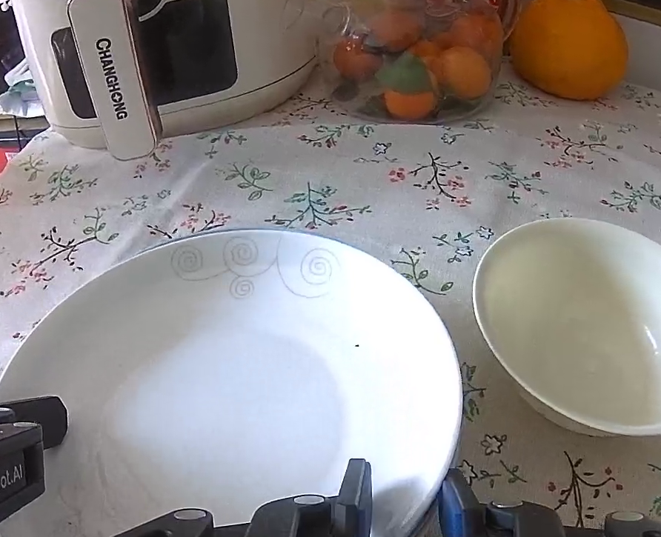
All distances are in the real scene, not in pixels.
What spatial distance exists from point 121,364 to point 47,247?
0.546 feet

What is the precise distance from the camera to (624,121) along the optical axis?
39.6 centimetres

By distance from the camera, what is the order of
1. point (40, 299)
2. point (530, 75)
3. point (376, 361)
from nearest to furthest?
point (376, 361), point (40, 299), point (530, 75)

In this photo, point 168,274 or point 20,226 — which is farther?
point 20,226

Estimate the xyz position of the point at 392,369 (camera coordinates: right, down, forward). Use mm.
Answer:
(20, 33, 177)

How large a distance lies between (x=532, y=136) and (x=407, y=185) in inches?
4.39

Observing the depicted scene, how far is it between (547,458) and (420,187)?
0.182 meters

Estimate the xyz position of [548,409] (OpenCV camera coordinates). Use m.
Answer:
(0.078, 0.050, 0.182)

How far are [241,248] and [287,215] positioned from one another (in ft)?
0.351

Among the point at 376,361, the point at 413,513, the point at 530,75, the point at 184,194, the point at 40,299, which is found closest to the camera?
the point at 413,513

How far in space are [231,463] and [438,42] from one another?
1.020 ft

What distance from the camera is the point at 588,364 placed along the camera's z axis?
0.229 m

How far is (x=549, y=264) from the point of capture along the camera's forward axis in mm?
241

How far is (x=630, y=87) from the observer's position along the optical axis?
44.1 centimetres

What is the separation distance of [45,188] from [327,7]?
238mm

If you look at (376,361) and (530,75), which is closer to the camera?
(376,361)

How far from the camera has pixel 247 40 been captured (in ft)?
1.163

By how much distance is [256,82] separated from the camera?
1.247 ft

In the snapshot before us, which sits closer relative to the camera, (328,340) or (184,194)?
(328,340)

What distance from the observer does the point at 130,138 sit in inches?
12.69

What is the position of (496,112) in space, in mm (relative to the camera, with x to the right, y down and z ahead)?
(120, -119, 387)

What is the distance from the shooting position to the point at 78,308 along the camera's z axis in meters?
0.198

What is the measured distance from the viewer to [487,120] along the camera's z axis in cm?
37.7
